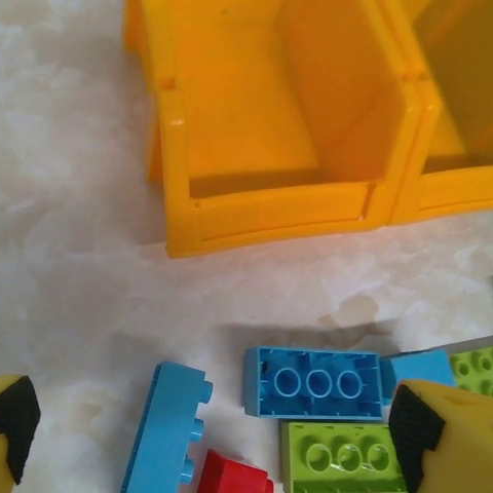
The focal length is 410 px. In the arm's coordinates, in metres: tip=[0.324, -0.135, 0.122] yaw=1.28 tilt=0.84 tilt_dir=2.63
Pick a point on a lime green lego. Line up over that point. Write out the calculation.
Lime green lego: pixel (329, 457)
Spot straight below the gripper: (163, 399)
Error right in the picture ≈ 0.082 m
Error up in the picture ≈ -0.024 m
Picture right, in the arm's axes = (cos(yaw), sin(yaw)) = (cos(1.28), sin(1.28)) = (0.287, 0.958)
Picture up, in the arm's axes = (-sin(yaw), cos(yaw)) = (-0.958, 0.287)
Move = error right × picture right + error up × picture up = 0.082 × (0.287, 0.958) + (-0.024) × (-0.958, 0.287) = (0.047, 0.072) m
Target = tip + move = (0.324, -0.135) + (0.047, 0.072) = (0.371, -0.063) m
Length of the move = √(0.047² + 0.072²) = 0.086 m
Lined up to begin with (within 0.02 m)? 0.086 ≥ 0.02, so no
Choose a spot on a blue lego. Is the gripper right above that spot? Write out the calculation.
Blue lego: pixel (159, 462)
Spot straight below the gripper: (163, 399)
Error right in the picture ≈ 0.000 m
Error up in the picture ≈ -0.023 m
Picture right, in the arm's axes = (cos(yaw), sin(yaw)) = (cos(1.28), sin(1.28)) = (0.287, 0.958)
Picture up, in the arm's axes = (-sin(yaw), cos(yaw)) = (-0.958, 0.287)
Move = error right × picture right + error up × picture up = 0.000 × (0.287, 0.958) + (-0.023) × (-0.958, 0.287) = (0.022, -0.007) m
Target = tip + move = (0.324, -0.135) + (0.022, -0.007) = (0.346, -0.142) m
Length of the move = √(0.022² + (-0.007)²) = 0.023 m
Lined up (within 0.02 m)? 0.023 ≥ 0.02, so no
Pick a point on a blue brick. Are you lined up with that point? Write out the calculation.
Blue brick: pixel (422, 365)
Spot straight below the gripper: (163, 399)
Error right in the picture ≈ 0.125 m
Error up in the picture ≈ 0.017 m
Picture right, in the arm's axes = (cos(yaw), sin(yaw)) = (cos(1.28), sin(1.28)) = (0.287, 0.958)
Picture up, in the arm's axes = (-sin(yaw), cos(yaw)) = (-0.958, 0.287)
Move = error right × picture right + error up × picture up = 0.125 × (0.287, 0.958) + 0.017 × (-0.958, 0.287) = (0.020, 0.125) m
Target = tip + move = (0.324, -0.135) + (0.020, 0.125) = (0.344, -0.010) m
Length of the move = √(0.020² + 0.125²) = 0.127 m
Lined up (within 0.02 m)? 0.127 ≥ 0.02, so no
